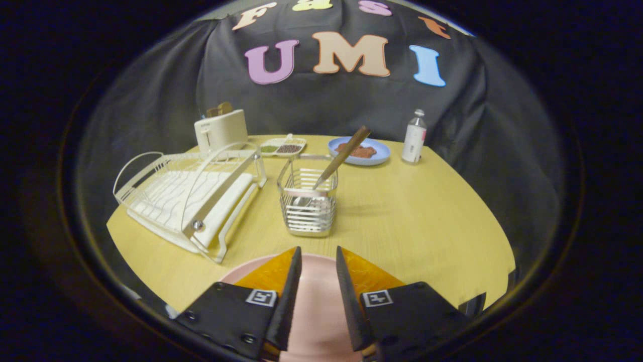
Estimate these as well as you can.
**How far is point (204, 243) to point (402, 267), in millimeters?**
297 mm

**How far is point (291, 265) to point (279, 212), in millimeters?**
202 mm

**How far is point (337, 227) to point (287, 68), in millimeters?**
837 mm

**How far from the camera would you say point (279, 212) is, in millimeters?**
298 mm

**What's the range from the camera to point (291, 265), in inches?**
4.2 in

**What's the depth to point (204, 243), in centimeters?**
18.7 cm

